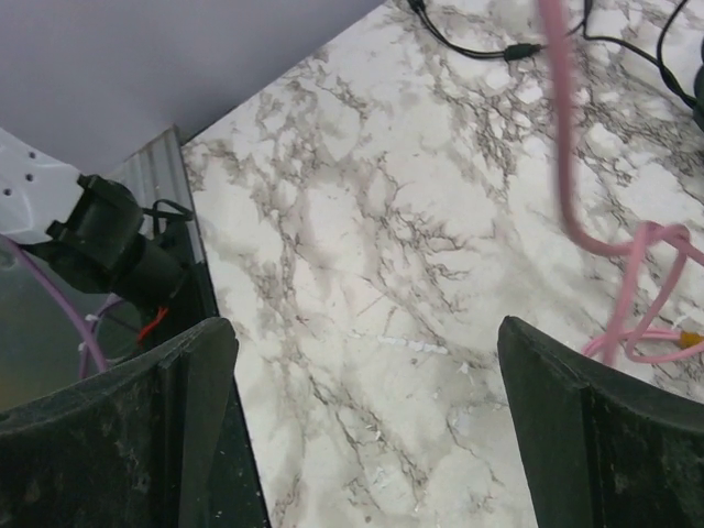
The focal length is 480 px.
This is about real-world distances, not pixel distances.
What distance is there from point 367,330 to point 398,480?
0.380ft

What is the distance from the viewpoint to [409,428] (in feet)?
1.08

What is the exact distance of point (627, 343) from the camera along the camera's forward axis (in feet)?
0.95

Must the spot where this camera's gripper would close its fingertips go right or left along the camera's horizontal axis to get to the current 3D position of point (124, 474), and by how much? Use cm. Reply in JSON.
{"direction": "left", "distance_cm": 4.5}

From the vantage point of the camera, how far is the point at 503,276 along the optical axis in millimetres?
353

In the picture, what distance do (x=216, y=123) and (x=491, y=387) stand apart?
0.52 meters

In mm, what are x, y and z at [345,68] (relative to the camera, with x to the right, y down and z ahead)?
(-7, -239, 585)

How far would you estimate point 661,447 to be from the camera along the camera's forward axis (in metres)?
0.06

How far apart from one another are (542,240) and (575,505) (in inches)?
11.49

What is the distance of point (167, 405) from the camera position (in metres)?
0.11

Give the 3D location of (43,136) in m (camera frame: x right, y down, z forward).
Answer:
(-0.407, -0.168, 0.652)

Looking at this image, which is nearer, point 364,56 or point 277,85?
point 364,56

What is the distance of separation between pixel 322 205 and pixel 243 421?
21.6 cm

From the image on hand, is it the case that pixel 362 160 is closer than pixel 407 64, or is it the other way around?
pixel 362 160

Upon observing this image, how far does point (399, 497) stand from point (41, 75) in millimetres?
634

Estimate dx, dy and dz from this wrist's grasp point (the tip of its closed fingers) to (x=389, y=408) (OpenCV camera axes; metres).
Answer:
(0.024, 0.085, 0.195)

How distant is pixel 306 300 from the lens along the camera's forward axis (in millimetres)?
431

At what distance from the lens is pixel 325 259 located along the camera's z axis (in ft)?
1.46

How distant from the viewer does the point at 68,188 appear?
0.39m

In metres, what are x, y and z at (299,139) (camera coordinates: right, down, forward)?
(-0.059, -0.144, 0.555)

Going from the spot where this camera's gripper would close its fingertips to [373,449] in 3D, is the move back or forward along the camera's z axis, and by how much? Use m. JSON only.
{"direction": "forward", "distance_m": 0.186}

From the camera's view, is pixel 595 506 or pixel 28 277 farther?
pixel 28 277

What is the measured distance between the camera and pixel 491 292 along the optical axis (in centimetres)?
35.2

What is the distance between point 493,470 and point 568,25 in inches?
16.19

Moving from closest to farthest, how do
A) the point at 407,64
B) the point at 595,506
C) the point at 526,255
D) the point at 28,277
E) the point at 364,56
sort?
1. the point at 595,506
2. the point at 526,255
3. the point at 407,64
4. the point at 364,56
5. the point at 28,277

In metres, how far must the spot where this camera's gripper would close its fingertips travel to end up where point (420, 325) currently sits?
0.22

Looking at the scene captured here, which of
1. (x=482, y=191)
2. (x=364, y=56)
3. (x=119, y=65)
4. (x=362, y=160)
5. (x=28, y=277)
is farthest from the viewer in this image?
(x=28, y=277)
